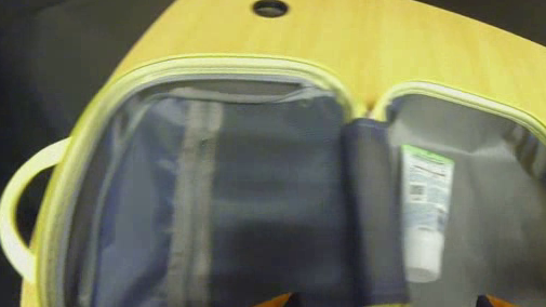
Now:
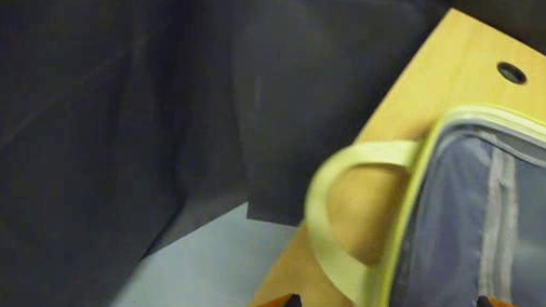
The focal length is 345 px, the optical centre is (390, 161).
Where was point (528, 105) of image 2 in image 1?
[283, 36]
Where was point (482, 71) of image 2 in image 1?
[229, 18]
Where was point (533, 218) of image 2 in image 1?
[242, 168]
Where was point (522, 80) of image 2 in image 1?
[285, 11]
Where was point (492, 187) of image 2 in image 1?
[187, 147]
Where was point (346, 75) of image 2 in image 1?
hidden
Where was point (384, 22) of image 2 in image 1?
[149, 2]
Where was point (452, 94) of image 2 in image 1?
[183, 54]
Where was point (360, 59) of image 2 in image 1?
hidden
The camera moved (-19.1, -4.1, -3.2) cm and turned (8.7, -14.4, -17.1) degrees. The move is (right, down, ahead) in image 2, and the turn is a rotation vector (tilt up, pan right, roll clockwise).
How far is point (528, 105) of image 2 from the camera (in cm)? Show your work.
Same point in image 1: (283, 36)
Lens distortion: too large to triangulate
Estimated depth: about 48.4 cm
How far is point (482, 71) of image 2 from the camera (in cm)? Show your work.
Same point in image 1: (229, 18)
Lens distortion: too large to triangulate
Estimated depth: about 50.2 cm
